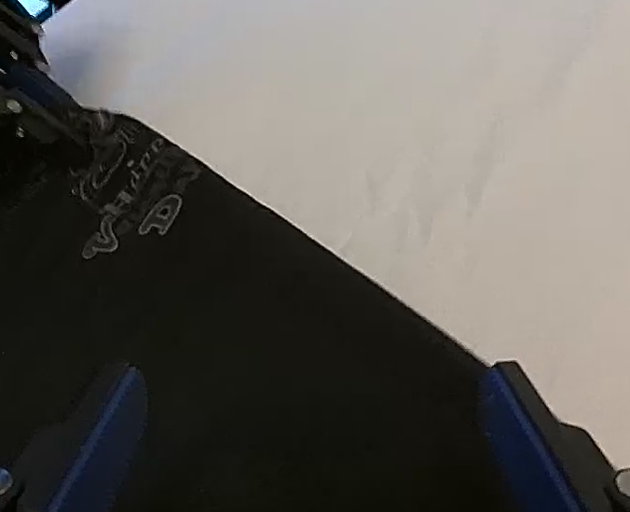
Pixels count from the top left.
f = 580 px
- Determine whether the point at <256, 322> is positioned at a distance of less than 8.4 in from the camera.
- Yes.
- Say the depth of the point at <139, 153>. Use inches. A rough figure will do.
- 8 in.
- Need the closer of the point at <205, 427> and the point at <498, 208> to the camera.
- The point at <205, 427>.
